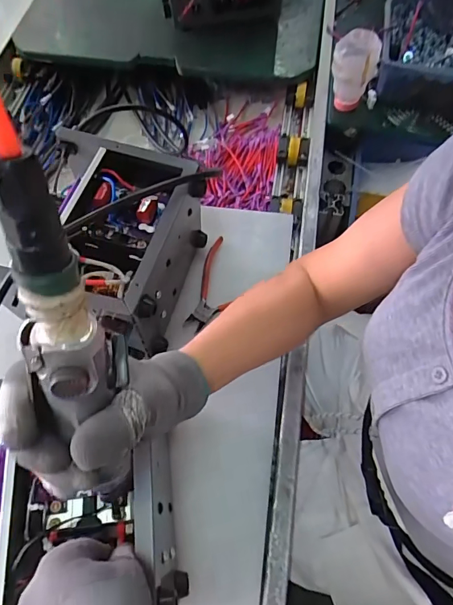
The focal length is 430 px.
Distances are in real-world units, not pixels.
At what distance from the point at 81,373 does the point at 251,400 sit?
32.5cm

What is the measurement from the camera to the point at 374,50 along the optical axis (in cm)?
63.9

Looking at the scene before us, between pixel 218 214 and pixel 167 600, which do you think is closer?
pixel 167 600

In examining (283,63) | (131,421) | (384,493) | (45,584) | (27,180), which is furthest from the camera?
(283,63)

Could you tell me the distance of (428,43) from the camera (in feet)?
2.467

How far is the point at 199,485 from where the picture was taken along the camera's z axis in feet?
1.584

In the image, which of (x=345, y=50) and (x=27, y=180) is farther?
(x=345, y=50)

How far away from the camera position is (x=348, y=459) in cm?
55.1

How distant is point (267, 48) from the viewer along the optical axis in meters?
0.884

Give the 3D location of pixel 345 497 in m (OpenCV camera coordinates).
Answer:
(0.151, 0.248, 0.546)

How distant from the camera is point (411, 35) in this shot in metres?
0.752

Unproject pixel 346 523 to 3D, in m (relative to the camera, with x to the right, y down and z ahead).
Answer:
(0.150, 0.274, 0.533)

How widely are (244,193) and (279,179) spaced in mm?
75

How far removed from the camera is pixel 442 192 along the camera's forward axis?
0.301 metres

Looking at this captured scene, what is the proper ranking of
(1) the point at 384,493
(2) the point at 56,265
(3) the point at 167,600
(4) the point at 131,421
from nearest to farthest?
(2) the point at 56,265 → (4) the point at 131,421 → (3) the point at 167,600 → (1) the point at 384,493

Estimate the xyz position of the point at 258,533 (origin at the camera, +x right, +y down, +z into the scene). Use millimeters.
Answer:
(36, 261, 484)

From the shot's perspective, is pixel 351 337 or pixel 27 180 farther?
pixel 351 337

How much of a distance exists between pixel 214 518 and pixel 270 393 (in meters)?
0.154

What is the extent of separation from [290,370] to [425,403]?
0.250 meters

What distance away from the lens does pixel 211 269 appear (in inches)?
24.44

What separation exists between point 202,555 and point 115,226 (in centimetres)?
37.4

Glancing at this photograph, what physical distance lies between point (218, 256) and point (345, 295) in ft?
0.821

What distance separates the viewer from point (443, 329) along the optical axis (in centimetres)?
29.1
